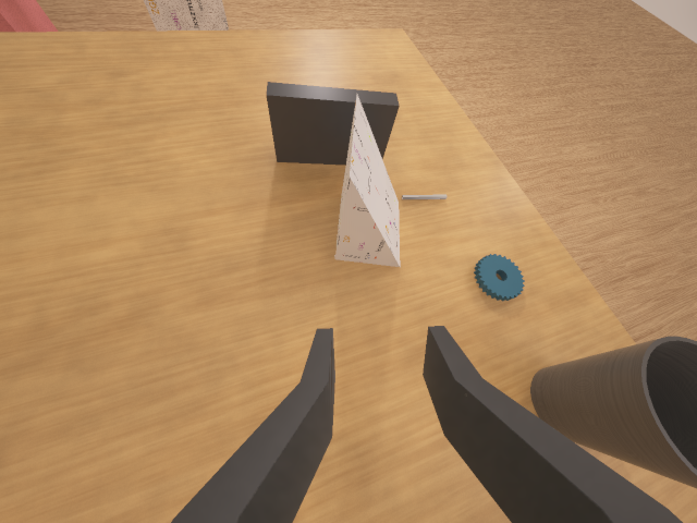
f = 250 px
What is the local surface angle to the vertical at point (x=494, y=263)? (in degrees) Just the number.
90

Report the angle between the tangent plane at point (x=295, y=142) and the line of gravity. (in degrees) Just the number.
0

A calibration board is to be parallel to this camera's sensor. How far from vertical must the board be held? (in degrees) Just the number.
63

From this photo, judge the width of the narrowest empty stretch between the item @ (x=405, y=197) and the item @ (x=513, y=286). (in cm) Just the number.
9.3

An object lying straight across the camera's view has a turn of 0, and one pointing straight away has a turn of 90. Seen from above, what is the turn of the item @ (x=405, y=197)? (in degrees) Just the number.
7

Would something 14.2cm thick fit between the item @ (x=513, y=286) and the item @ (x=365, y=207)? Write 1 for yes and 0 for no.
0

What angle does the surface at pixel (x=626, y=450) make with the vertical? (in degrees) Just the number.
8

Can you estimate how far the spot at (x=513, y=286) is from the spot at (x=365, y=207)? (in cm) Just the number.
21.0

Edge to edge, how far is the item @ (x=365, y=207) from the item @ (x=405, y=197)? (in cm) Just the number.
0.6

